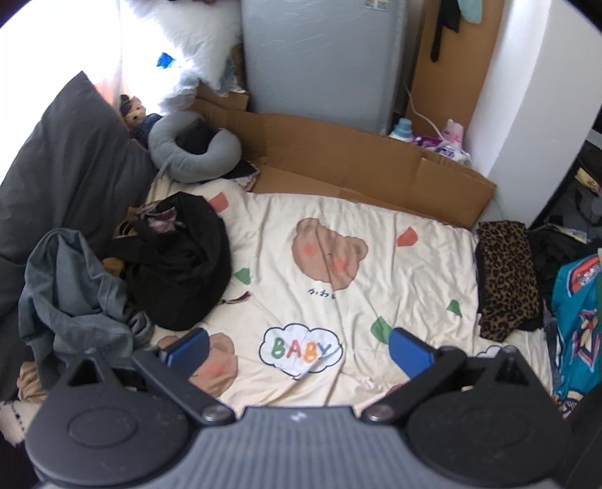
- What depth does the camera see the spot at <171, 155> at?
- 25.6 inches
- Check whether the camera can see a grey appliance.
- Yes
- Locate the folded leopard-print garment and estimate the distance from the camera (inches).
- <506, 278>, 22.3 inches
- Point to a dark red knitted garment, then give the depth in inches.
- Not visible
- For this image, determine the depth of the black garment seen at <184, 271>.
- 21.8 inches
- How much distance separates the camera from the spot at <139, 88>?
- 24.4 inches
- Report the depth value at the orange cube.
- Can't see any orange cube
- Point to a grey neck pillow, then give the depth in inches.
- <193, 148>, 28.4 inches
